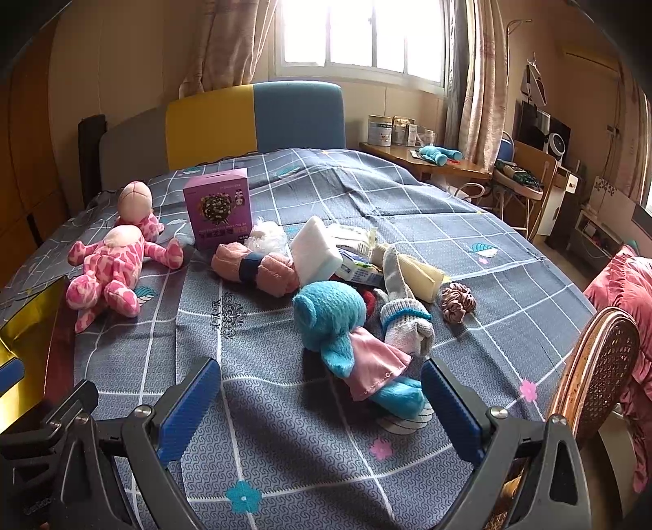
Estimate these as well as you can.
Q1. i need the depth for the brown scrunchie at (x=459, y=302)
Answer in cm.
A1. Close to 27.3 cm.

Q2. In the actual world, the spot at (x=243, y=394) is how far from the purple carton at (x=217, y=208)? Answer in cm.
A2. The distance is about 28.3 cm.

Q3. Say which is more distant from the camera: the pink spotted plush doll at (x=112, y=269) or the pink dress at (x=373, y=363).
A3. The pink spotted plush doll, I'd say.

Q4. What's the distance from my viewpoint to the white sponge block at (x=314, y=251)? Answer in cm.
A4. Looks like 28.2 cm.

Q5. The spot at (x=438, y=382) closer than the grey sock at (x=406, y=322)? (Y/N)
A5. Y

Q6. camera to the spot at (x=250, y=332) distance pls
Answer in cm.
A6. 26.6 cm from the camera.

